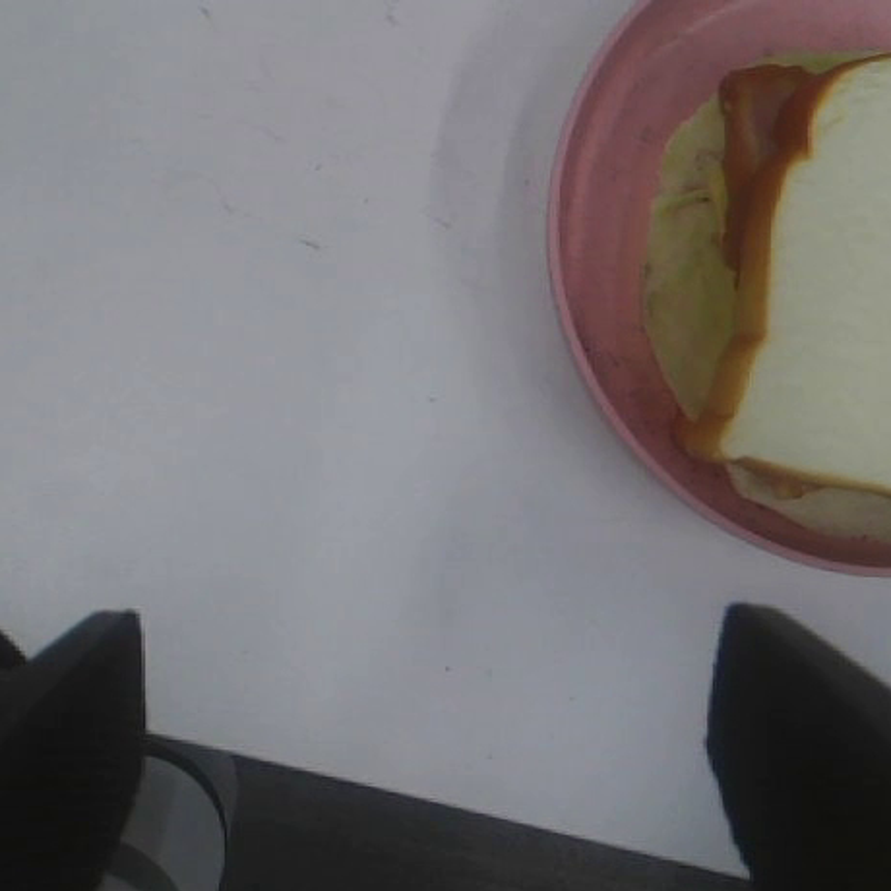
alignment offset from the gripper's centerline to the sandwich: Right by 5.0in; up by 0.8in.
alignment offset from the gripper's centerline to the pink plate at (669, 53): Right by 3.3in; up by 2.9in.
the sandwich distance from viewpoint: 11.2in.
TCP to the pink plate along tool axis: 9.5in.
